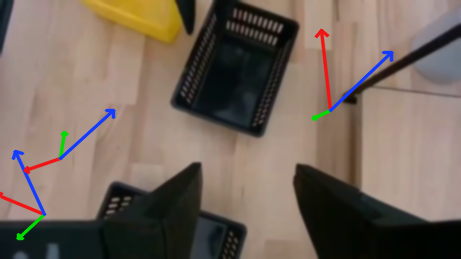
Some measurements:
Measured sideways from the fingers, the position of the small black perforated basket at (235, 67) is 3 millimetres left.
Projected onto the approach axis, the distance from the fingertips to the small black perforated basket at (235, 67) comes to 247 millimetres.
